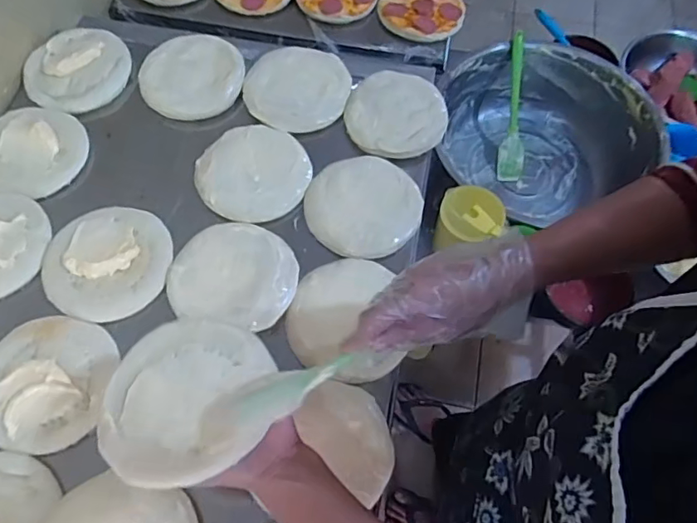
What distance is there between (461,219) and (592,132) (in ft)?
1.363

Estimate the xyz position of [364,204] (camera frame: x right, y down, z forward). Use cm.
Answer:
(2.1, -7.3, 67.6)

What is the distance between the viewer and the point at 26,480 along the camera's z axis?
53.4cm

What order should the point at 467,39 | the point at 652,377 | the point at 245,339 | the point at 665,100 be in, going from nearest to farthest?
the point at 652,377
the point at 245,339
the point at 665,100
the point at 467,39

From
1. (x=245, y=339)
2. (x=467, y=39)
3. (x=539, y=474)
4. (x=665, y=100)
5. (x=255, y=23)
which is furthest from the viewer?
(x=467, y=39)

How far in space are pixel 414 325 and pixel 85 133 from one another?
57.3cm

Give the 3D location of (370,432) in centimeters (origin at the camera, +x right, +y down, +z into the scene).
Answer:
(2.3, 17.7, 54.7)

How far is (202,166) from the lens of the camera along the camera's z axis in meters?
0.699

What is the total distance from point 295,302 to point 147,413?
0.222 metres

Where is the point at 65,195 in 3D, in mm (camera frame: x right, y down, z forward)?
(-372, -87, 696)

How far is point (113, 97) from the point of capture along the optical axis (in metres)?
0.757

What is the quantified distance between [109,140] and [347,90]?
13.45 inches

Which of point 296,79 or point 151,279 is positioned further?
point 296,79

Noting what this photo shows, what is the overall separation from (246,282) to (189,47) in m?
0.383

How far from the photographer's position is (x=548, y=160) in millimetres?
1031

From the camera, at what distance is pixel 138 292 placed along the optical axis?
63.2 centimetres

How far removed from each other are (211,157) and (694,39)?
1024mm

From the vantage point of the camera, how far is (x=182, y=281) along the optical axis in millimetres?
623

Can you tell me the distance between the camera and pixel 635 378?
0.275 meters

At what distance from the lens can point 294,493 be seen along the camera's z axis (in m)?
0.411

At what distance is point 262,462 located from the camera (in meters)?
0.423

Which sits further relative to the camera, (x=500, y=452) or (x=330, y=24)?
(x=330, y=24)

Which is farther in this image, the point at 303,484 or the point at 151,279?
the point at 151,279
